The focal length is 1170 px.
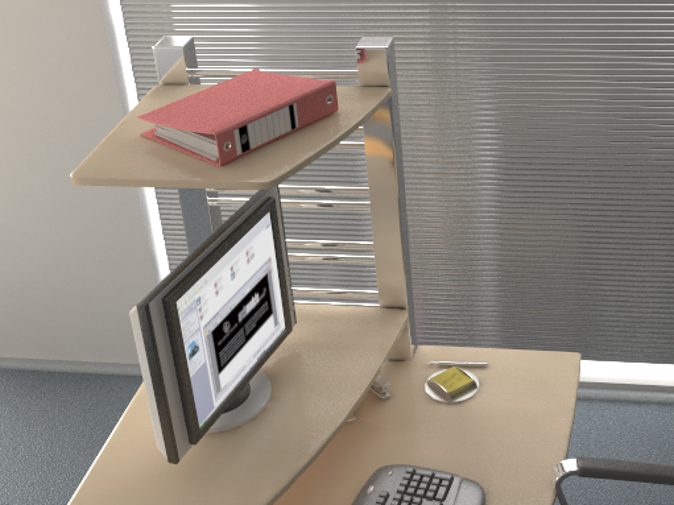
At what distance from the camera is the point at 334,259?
287 centimetres

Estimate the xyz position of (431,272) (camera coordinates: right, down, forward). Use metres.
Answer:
(0.32, 0.07, 3.90)

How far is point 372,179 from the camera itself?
8.87 ft

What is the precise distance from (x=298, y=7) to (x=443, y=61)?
1.53 ft

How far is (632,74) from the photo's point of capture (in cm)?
338

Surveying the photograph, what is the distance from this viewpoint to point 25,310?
4.29 meters

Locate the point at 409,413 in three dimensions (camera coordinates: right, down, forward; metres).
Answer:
(0.17, 0.38, 2.76)

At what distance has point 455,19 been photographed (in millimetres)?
3425

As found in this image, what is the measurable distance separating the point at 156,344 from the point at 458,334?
1.91 m

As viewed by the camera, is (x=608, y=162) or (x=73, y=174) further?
(x=608, y=162)

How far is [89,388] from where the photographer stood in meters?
4.25

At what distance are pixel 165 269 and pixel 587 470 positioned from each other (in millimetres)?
2094

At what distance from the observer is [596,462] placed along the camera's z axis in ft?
8.12

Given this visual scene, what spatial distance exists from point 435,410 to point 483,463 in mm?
218

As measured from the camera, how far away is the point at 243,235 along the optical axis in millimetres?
2449

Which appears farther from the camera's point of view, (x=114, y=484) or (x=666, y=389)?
(x=666, y=389)

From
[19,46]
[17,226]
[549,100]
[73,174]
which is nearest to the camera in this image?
[73,174]

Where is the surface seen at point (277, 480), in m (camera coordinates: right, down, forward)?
(-0.12, 0.45, 2.37)

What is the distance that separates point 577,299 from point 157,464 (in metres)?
1.81

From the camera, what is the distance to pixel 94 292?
4172 millimetres

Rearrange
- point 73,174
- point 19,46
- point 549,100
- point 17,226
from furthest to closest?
point 17,226 > point 19,46 > point 549,100 > point 73,174

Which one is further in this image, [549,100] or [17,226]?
[17,226]

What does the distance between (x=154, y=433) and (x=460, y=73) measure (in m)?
1.61
